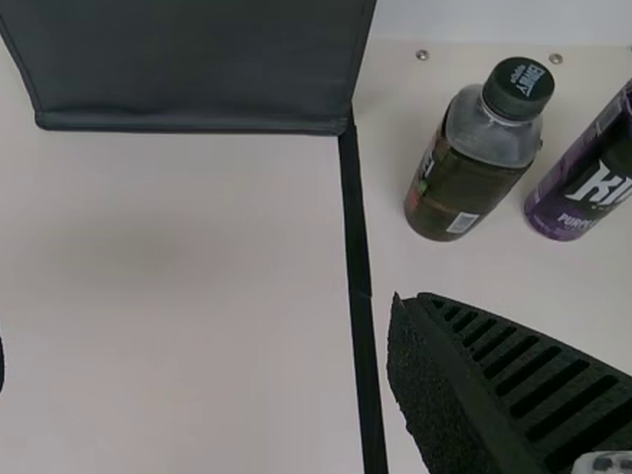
[request] how wide the bottle at (477,150) is?
1: 7cm
2: 4cm
3: 2cm
4: 12cm
[reply] 1: 7cm
[request] Tell me the distance between the purple can at (615,153) and the bottle at (477,150).
1: 19cm
2: 10cm
[reply] 2: 10cm
[request] what depth is the bottle at (477,150) at
1: 178cm
2: 39cm
3: 382cm
4: 83cm
[reply] 2: 39cm
[request] Camera-to-purple can at (615,153) range?
1: 70cm
2: 123cm
3: 218cm
4: 39cm
[reply] 4: 39cm
